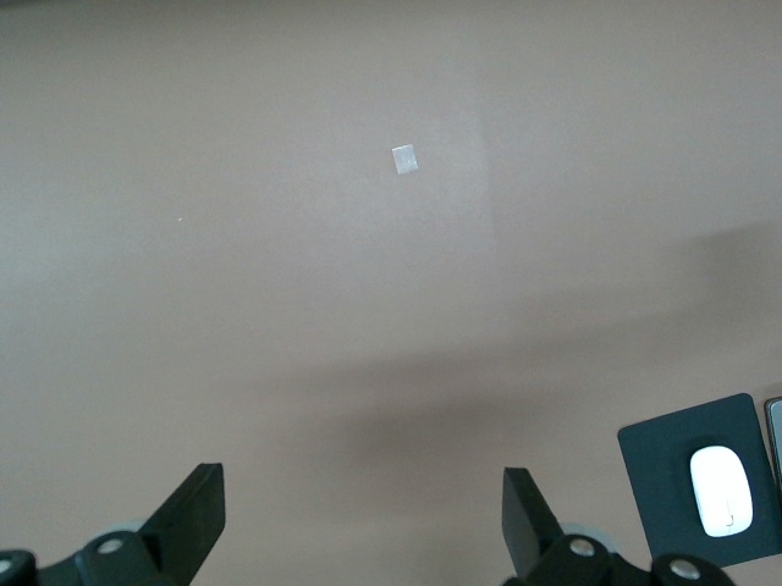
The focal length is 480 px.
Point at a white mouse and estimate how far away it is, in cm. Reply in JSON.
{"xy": [721, 491], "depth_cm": 54.6}
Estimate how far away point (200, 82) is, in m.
0.549
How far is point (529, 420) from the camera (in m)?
0.571
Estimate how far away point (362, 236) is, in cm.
55.8
